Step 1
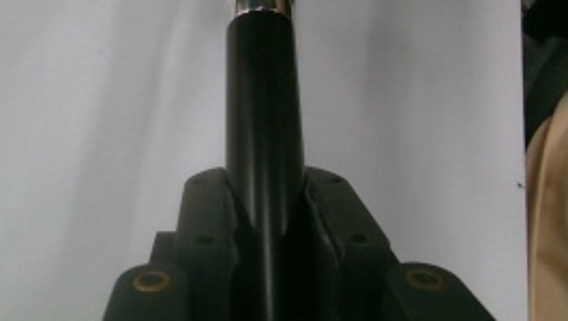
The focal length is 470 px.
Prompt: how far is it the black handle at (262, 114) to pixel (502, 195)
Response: About 13.5 centimeters apart.

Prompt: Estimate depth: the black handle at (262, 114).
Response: Depth: 9.2 centimeters.

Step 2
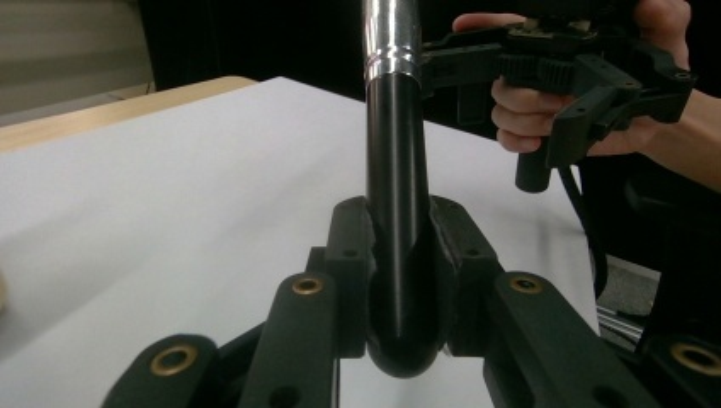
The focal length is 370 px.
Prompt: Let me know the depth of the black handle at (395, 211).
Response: Estimated at 8.5 centimeters.

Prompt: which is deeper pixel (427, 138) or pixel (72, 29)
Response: That would be pixel (72, 29).

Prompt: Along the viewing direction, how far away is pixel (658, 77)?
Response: Looks like 16.4 centimeters.

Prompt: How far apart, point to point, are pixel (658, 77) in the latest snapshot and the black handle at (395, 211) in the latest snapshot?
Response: Around 15.9 centimeters.

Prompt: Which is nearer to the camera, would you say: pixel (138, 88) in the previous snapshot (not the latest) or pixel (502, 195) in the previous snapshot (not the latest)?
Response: Should be pixel (138, 88) in the previous snapshot (not the latest).

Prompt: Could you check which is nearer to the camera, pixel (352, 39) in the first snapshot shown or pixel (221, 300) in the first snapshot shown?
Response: Pixel (221, 300) in the first snapshot shown is nearer.

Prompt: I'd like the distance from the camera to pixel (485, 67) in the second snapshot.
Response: Maybe 21.6 centimeters.

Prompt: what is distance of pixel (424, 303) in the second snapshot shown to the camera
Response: 8.0 centimeters or so.

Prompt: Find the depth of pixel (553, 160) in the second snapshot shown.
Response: Maybe 14.9 centimeters.

